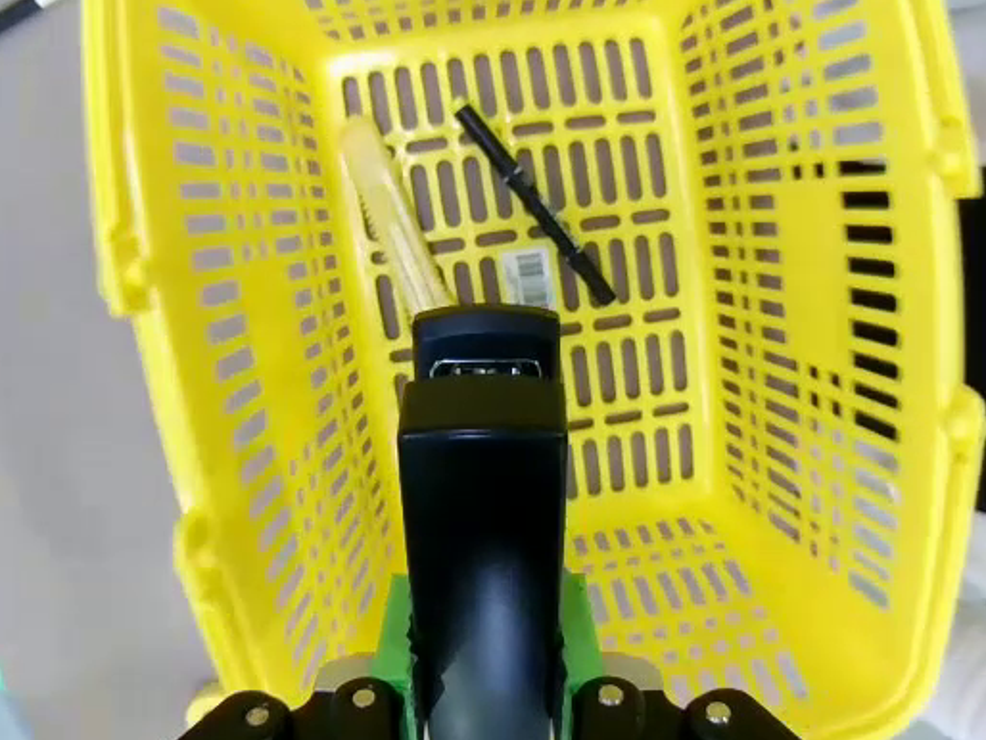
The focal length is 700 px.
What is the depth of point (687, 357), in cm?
32.4
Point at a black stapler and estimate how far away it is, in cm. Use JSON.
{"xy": [482, 555], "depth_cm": 11.9}
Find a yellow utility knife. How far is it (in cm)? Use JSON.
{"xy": [392, 223], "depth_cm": 29.7}
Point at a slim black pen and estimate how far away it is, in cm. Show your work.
Position in the image: (532, 204)
Edges: (460, 108), (611, 302)
Apparent size = sqrt((611 - 460)^2 + (302 - 108)^2) = 246 px
True size ≈ 11.0 cm
Distance = focal length * true size / apparent size = 700 * 11.0 / 246 = 31.3 cm
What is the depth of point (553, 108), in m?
0.296
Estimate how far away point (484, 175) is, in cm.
30.4
